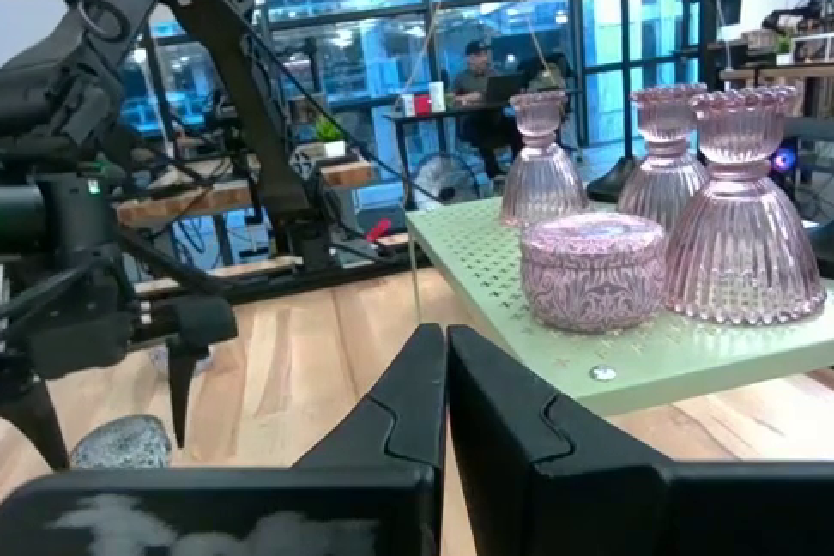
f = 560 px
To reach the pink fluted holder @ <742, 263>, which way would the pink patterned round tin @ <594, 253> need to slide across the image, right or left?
Right
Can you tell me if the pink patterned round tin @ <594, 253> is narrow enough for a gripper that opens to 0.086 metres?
Yes
